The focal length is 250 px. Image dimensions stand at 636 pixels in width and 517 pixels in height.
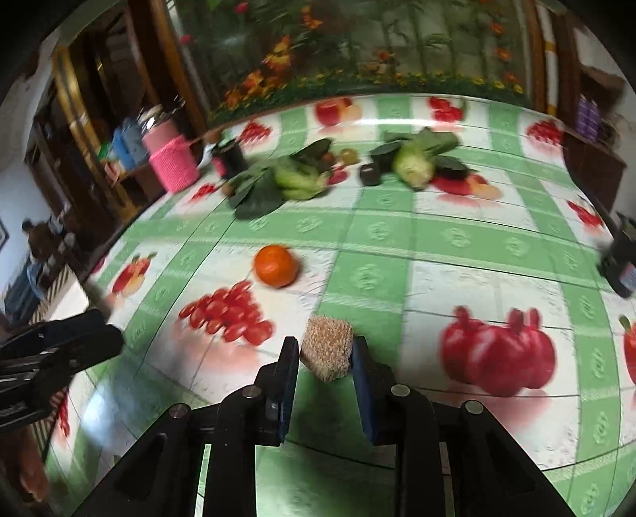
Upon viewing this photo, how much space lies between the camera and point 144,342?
0.178 metres

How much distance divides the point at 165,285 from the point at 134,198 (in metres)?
2.069

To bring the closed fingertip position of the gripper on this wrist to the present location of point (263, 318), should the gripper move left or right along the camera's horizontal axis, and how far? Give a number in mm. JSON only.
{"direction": "left", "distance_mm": 41}

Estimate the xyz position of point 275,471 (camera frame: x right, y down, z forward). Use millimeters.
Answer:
(-24, 101, 101)

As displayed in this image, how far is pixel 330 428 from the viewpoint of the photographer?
11.4 cm

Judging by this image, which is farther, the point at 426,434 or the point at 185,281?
the point at 185,281

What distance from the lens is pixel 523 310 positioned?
126 millimetres

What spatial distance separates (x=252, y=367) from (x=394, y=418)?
0.338 feet

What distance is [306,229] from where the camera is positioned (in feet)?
0.736

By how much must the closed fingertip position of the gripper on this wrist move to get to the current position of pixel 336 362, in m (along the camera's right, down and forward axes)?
(0.006, 0.000, -0.021)

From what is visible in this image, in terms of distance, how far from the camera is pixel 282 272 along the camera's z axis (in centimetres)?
16.9

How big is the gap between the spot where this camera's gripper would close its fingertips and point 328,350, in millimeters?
19

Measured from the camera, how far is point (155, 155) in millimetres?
339

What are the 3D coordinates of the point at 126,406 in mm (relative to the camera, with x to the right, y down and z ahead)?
(-162, 103, 137)

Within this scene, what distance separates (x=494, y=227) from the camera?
179mm

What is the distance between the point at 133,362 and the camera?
0.166 m

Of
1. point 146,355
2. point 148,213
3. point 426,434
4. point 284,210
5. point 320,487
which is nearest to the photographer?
point 426,434

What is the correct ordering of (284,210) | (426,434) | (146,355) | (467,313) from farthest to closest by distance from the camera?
(284,210)
(146,355)
(467,313)
(426,434)

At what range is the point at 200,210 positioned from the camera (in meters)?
0.315

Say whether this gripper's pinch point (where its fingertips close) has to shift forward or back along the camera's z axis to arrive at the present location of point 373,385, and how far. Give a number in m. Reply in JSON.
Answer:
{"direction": "back", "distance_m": 0.048}

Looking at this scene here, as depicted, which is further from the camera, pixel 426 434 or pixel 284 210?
pixel 284 210

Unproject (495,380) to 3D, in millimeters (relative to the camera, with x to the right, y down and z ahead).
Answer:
(100, 56, 106)

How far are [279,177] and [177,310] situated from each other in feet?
0.567

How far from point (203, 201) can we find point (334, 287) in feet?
0.930

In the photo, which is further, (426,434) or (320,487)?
(320,487)

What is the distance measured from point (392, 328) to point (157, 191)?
1.737 m
